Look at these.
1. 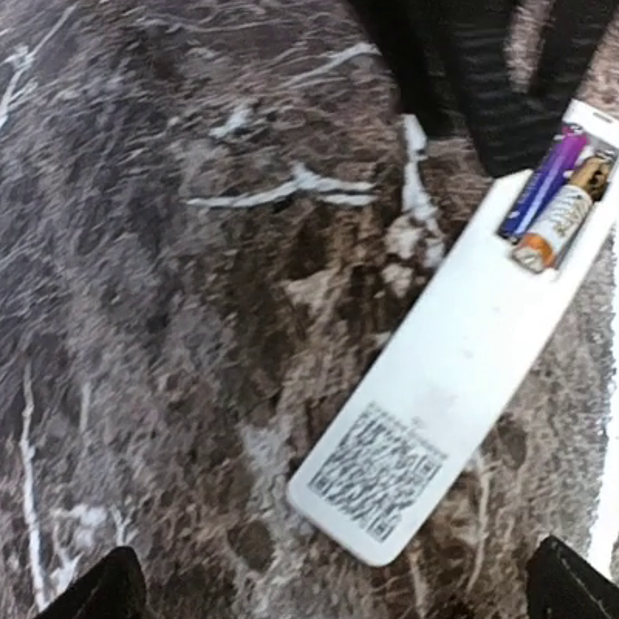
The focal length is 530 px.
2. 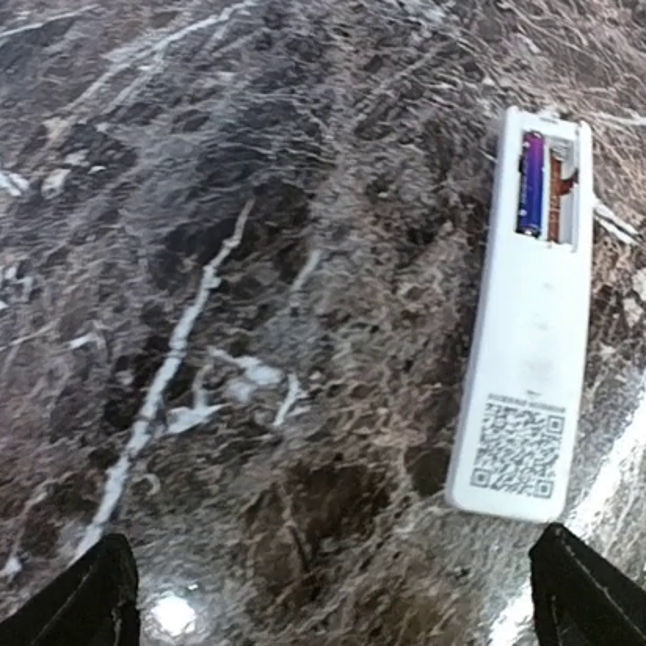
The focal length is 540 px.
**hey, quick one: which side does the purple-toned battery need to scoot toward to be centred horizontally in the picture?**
left

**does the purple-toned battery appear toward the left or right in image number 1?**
right

